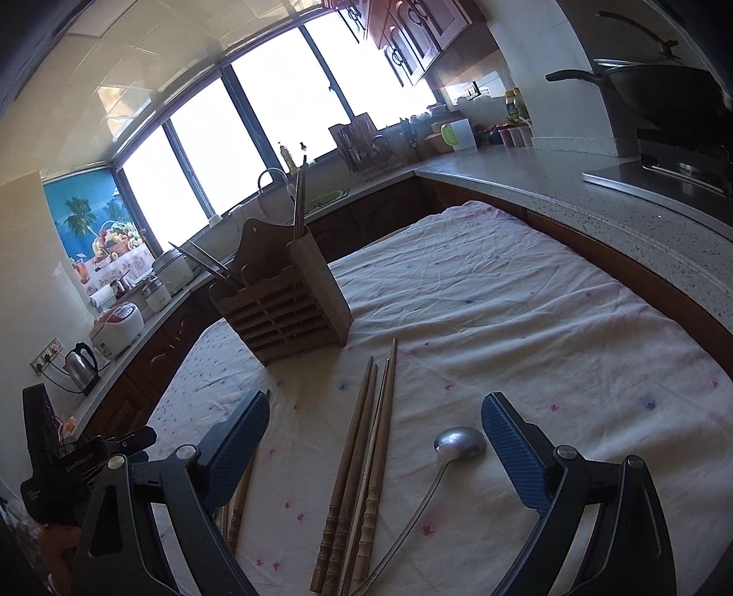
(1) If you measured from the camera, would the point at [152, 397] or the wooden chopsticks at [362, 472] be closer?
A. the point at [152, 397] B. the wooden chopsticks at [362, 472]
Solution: B
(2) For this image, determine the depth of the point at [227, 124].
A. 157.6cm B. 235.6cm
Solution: A
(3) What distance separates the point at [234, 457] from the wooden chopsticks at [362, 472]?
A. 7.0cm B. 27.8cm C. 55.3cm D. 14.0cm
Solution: D
